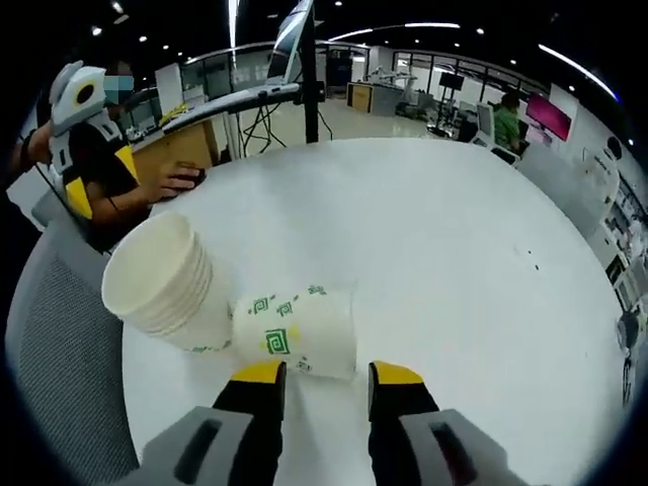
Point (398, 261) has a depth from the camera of 0.230 m.
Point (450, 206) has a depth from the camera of 0.311 m.
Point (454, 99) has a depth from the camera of 2.987 m.
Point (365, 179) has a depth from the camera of 0.348 m.
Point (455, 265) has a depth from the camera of 0.228 m.
